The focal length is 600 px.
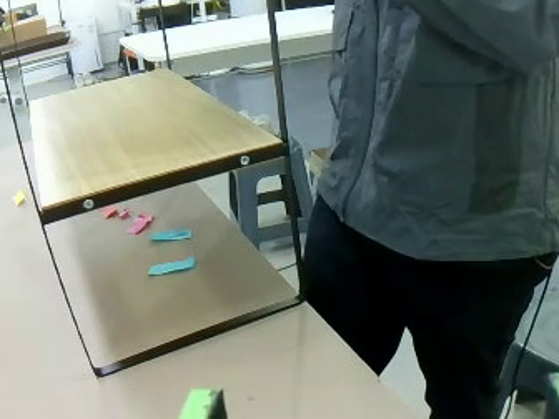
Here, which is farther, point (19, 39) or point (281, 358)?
point (19, 39)

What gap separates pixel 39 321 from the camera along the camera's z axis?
58.4cm

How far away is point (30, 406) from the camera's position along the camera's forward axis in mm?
469

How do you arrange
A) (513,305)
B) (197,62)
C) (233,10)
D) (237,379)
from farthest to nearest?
(233,10) > (197,62) > (513,305) > (237,379)

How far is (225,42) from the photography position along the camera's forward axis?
2.004 metres

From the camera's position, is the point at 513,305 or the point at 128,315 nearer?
the point at 128,315

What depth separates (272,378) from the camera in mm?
478

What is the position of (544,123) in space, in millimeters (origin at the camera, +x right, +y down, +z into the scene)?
(263, -88, 553)

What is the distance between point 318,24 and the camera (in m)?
2.245

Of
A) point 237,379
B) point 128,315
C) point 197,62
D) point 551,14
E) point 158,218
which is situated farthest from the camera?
point 197,62

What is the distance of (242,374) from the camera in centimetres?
48.6

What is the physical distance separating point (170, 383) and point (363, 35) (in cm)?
41.8

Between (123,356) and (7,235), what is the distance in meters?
0.363

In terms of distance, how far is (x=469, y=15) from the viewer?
1.431 ft

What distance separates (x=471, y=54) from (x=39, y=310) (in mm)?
512

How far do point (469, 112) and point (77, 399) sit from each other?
0.450 meters

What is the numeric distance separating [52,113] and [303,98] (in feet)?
10.497

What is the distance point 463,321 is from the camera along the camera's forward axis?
0.698 meters

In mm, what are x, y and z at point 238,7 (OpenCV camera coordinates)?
(-433, -1972, 5655)

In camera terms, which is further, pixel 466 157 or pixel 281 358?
pixel 466 157

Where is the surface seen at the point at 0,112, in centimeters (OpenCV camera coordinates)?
(-205.4, -70.9, 404.4)

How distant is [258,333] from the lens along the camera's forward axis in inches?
21.00

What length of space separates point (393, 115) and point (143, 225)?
1.149 feet
